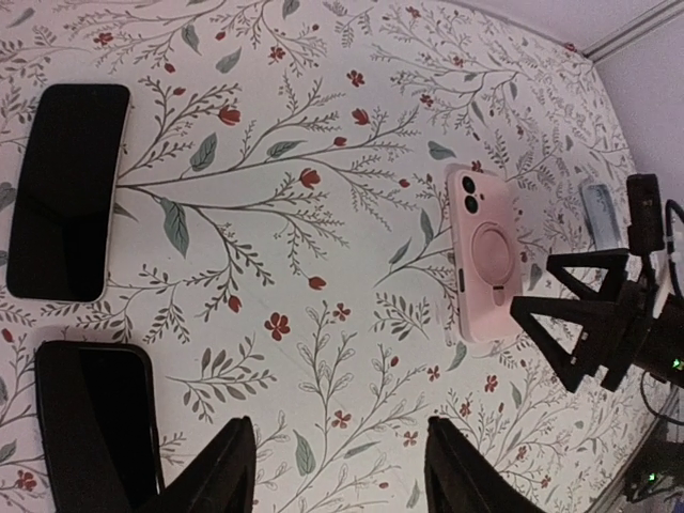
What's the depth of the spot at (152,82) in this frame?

0.220m

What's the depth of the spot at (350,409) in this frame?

0.237m

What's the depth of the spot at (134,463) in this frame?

0.168m

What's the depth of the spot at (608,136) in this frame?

0.496m

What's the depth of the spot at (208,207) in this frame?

0.224m

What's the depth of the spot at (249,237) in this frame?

0.232m

